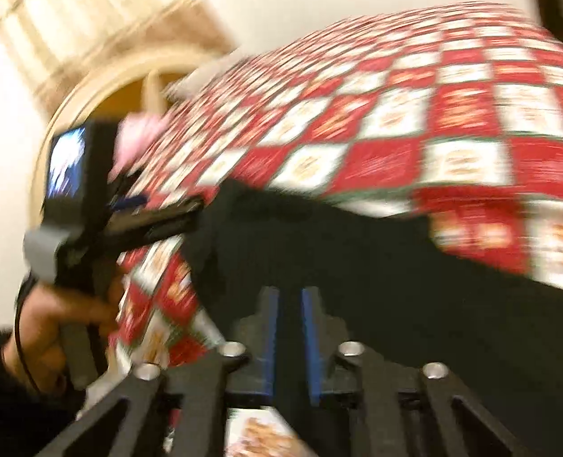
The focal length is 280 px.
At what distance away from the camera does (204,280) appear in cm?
27.4

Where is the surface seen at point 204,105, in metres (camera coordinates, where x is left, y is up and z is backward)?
(0.318, 0.506, -1.029)

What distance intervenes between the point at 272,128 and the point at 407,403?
0.475 metres

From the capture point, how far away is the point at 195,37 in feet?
5.342

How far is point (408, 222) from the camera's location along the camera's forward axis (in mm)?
189

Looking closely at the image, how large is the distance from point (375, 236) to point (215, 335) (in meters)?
0.158

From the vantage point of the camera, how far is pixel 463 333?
125 millimetres

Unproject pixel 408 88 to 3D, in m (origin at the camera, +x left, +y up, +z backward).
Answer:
(-0.196, 0.215, -0.353)

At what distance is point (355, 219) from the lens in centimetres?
21.6

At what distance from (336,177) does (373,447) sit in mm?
273

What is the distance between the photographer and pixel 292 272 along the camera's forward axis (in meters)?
0.218

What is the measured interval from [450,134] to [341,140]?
0.142 metres

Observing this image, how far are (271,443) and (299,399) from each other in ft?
0.127

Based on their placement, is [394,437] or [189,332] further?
[189,332]

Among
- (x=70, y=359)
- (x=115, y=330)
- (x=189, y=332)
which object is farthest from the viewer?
(x=189, y=332)

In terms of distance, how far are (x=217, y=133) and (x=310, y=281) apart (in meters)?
0.553

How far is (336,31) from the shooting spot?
3.389 ft

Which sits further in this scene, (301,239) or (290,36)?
(290,36)

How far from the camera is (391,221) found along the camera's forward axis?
0.646ft

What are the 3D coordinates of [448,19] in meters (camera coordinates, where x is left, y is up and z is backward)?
(-0.495, 0.621, -0.528)

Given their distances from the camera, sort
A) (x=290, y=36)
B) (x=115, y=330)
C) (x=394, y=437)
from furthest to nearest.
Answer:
(x=290, y=36) > (x=115, y=330) > (x=394, y=437)

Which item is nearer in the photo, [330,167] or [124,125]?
[330,167]

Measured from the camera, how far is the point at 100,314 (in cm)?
18.5
